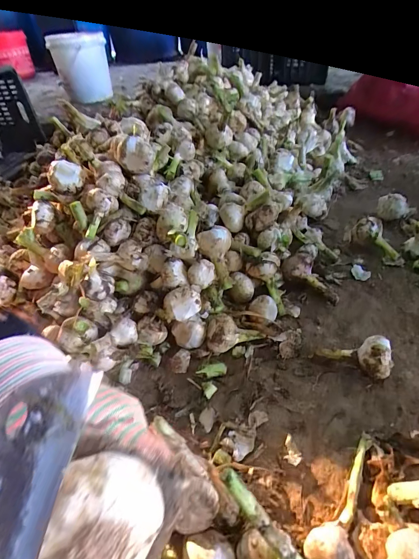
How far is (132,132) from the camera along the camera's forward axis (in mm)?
636

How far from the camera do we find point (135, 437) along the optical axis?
6.52 inches

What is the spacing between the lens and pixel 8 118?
3.783ft

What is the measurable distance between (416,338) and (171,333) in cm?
39.4

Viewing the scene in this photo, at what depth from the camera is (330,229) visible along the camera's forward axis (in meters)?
0.754

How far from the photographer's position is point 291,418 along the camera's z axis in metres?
0.426

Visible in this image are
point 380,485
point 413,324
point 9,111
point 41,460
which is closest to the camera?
point 41,460

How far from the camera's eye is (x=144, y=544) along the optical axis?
5.49 inches

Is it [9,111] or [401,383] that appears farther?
[9,111]

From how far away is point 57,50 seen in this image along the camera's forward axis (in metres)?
1.234

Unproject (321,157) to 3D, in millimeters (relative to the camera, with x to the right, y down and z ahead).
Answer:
(325, -352, 932)

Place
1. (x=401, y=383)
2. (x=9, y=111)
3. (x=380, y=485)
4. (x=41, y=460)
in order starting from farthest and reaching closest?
1. (x=9, y=111)
2. (x=401, y=383)
3. (x=380, y=485)
4. (x=41, y=460)

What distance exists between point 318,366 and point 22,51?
230.4 centimetres

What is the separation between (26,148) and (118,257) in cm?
94.4

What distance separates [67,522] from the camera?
0.126m

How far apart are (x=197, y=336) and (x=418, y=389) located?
32.3cm

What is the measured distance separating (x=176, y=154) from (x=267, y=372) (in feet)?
1.551

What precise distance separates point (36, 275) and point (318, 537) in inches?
21.65

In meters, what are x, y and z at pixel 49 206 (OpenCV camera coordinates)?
(-0.279, -0.128, 0.566)

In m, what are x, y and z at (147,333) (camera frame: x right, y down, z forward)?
(-0.101, 0.088, 0.526)

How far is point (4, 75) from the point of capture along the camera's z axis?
3.587 feet

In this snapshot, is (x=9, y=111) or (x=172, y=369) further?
(x=9, y=111)

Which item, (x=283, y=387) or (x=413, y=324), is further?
(x=413, y=324)
